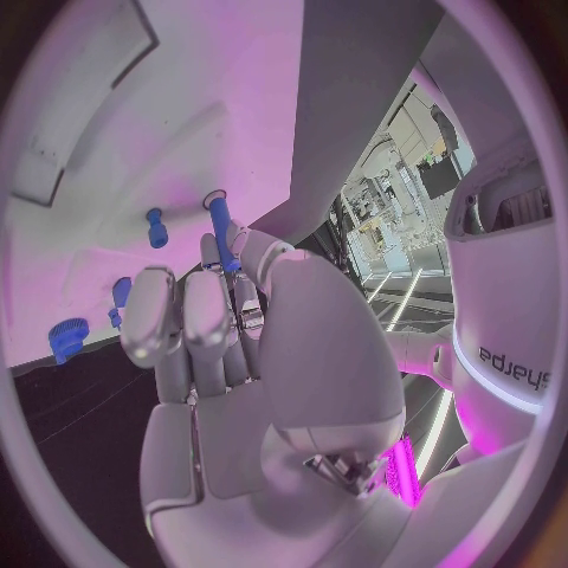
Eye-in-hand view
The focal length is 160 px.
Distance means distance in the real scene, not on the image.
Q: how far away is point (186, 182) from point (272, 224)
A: Approximately 20.7 cm.
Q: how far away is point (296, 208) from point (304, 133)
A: Approximately 17.0 cm.
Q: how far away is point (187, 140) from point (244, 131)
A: Approximately 3.8 cm.
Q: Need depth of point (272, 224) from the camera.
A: Approximately 28.8 cm.
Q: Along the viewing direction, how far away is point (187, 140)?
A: Approximately 6.7 cm.
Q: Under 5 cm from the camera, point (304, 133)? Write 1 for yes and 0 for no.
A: 0
